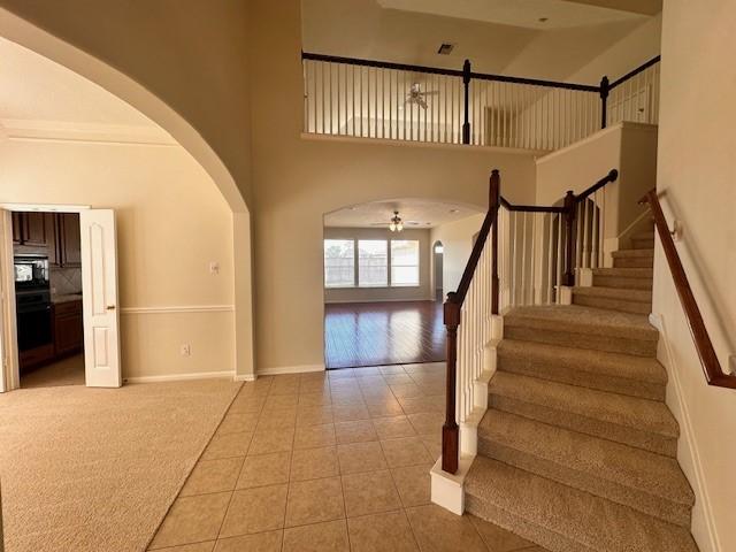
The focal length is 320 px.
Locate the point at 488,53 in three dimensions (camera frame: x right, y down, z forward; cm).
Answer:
(211, -391, 556)

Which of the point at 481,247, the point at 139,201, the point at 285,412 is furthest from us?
the point at 139,201

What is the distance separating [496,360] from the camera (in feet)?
8.06

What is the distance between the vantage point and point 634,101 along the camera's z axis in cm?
493

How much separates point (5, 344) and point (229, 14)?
444 cm

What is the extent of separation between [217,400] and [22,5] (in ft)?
10.8

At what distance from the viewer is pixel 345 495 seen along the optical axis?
2020 mm

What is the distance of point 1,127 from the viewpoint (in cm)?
346

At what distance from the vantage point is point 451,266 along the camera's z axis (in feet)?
32.0

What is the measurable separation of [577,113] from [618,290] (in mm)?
3937

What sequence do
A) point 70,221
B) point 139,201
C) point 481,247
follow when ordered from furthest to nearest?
point 70,221, point 139,201, point 481,247

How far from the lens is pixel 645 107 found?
4.58 meters

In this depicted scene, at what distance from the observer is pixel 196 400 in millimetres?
3406

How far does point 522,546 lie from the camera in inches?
64.5

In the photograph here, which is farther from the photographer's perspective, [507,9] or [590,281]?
[507,9]

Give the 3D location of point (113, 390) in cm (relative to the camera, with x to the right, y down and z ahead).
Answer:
(-298, 134, 370)

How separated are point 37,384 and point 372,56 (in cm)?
691

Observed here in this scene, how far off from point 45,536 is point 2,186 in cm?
389

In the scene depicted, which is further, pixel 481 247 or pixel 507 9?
pixel 507 9

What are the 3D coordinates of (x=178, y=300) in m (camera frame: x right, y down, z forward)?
(-2.39, 0.31, 4.00)

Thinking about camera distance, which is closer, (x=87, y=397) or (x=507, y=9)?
(x=87, y=397)

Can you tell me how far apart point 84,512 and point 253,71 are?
4496mm

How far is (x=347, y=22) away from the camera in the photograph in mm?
4812
